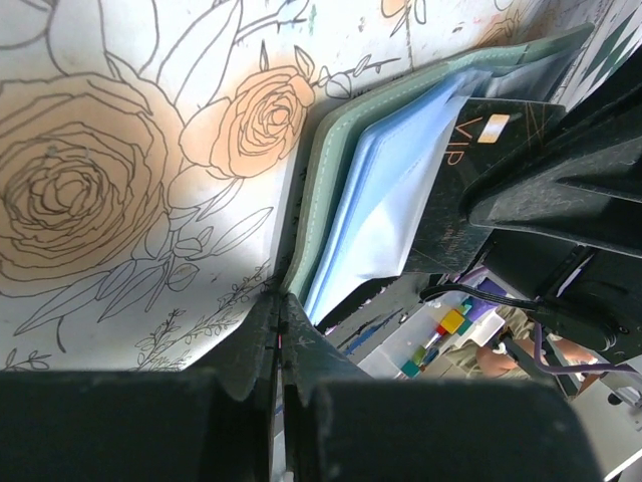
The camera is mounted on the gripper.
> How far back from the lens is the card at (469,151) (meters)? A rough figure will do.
0.17 meters.
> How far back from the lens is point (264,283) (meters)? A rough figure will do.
0.14 meters.
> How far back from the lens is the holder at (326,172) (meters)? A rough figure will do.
0.11 meters.
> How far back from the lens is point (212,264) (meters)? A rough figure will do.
0.11 meters.
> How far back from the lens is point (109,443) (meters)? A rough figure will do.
0.03 meters.
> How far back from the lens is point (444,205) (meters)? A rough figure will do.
0.18 meters.
